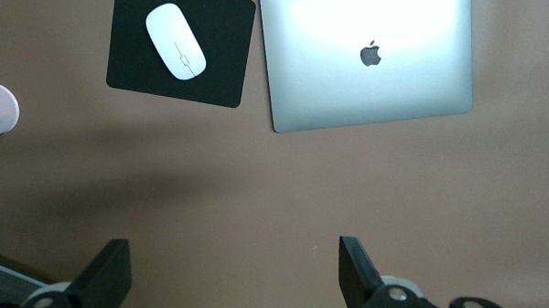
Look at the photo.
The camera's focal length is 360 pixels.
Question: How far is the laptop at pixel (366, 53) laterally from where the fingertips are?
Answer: Right by 16.8 centimeters.

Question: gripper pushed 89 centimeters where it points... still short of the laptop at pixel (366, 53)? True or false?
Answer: False.

